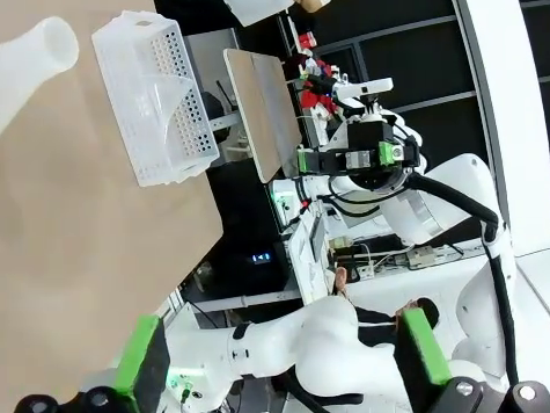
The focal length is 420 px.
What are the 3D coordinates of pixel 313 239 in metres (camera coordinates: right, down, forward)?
(0.203, 0.176, 2.224)

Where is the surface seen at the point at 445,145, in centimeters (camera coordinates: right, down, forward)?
(179.4, -64.4, 415.6)

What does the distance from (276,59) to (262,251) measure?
119.9 centimetres

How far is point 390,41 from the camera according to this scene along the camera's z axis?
13.044 feet

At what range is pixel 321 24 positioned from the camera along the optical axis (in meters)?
4.053

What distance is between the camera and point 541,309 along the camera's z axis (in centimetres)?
326.3

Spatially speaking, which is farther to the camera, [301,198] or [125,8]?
[301,198]

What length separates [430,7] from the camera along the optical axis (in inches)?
148.58

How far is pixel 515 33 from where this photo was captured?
3.523 metres

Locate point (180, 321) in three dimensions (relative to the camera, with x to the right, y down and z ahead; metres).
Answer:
(-0.212, 0.256, 0.896)

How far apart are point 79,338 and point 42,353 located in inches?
2.53

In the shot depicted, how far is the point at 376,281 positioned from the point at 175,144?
4.022 meters

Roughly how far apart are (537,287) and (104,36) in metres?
4.236

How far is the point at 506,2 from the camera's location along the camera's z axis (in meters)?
3.456

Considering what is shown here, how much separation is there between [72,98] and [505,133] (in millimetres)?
4255

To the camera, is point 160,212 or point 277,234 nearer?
point 160,212

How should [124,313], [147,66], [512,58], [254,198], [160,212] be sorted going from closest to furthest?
1. [124,313]
2. [160,212]
3. [147,66]
4. [254,198]
5. [512,58]

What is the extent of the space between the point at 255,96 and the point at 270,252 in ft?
3.418

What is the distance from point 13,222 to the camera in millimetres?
394

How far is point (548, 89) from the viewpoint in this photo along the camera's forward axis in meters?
3.741

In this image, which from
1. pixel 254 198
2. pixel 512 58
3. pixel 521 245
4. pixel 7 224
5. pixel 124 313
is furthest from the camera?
pixel 521 245

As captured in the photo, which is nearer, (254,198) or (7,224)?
(7,224)

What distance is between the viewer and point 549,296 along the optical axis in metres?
3.355
